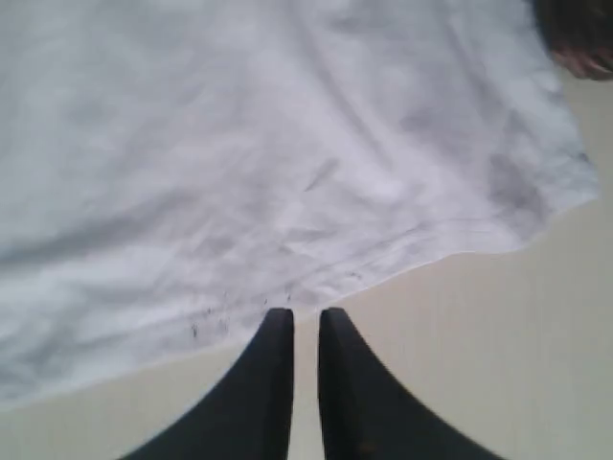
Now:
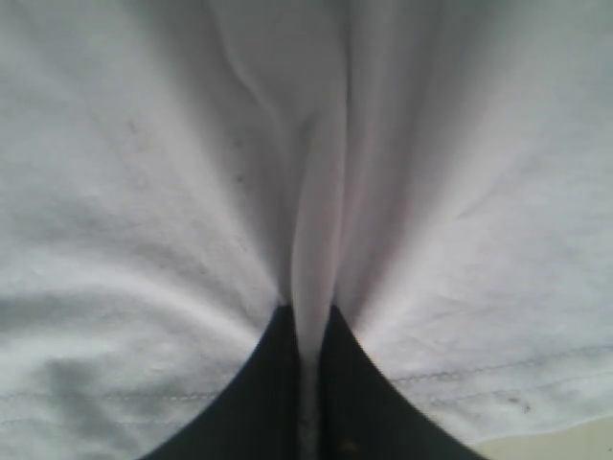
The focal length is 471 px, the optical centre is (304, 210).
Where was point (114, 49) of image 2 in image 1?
[69, 190]
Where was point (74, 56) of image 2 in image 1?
[48, 196]
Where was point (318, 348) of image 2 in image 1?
on the gripper
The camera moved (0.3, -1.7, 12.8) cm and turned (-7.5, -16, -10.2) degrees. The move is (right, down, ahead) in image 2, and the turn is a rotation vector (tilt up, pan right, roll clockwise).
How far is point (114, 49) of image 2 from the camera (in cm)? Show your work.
Match in image 1: (69, 190)
Lens distortion: small
Corrected for the turn = (69, 190) rotated by (7.5, 16, 10.2) degrees = (225, 105)
Shift in x = 225 - 114 = 111 px
Pixels from centre = 225 - 304 = -79 px
Depth = (focal length · move right - pixels from centre · move ahead) / shift = (471 · 0.3 - (-79) · 12.8) / 111 = (141.3 - (-1011.2)) / 111 = 1152.5 / 111 = 10.4 cm
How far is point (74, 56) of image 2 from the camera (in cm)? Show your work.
Match in image 1: (48, 196)
Lens distortion: small
Corrected for the turn = (48, 196) rotated by (7.5, 16, 10.2) degrees = (207, 108)
Shift in x = 207 - 74 = 133 px
Pixels from centre = 207 - 304 = -97 px
Depth = (focal length · move right - pixels from centre · move ahead) / shift = (471 · 0.3 - (-97) · 12.8) / 133 = (141.3 - (-1241.6)) / 133 = 1382.9 / 133 = 10.4 cm
